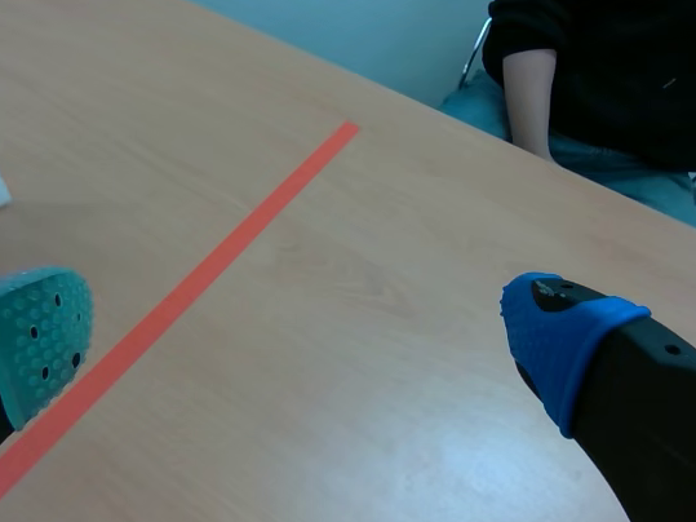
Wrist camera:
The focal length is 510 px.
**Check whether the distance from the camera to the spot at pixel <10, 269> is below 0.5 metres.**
Yes.

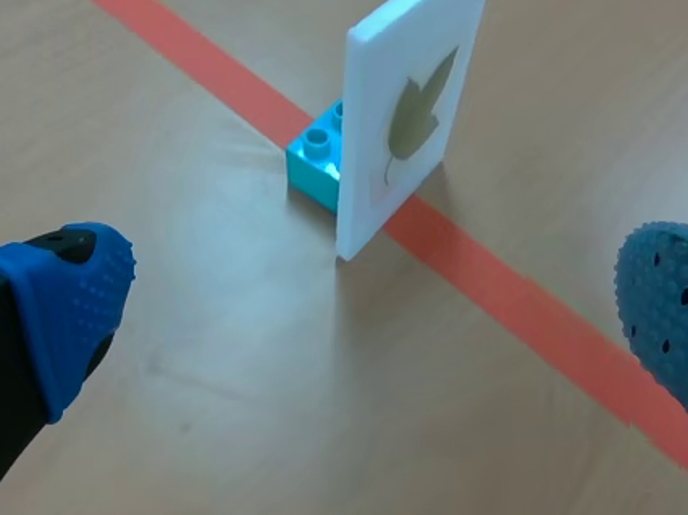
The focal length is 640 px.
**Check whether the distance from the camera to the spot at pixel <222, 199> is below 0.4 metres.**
Yes.

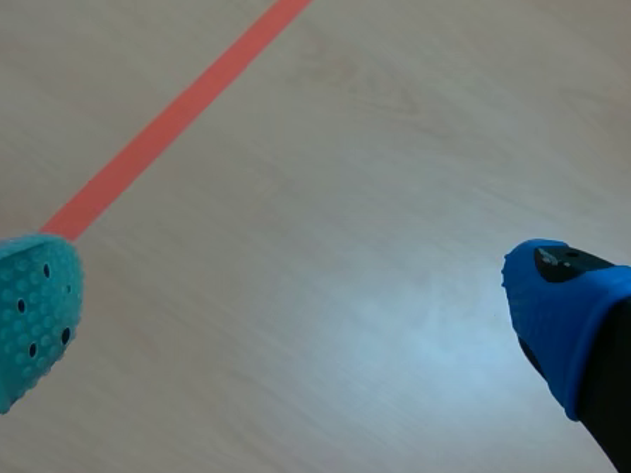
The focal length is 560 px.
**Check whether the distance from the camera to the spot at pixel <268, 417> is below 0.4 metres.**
Yes.

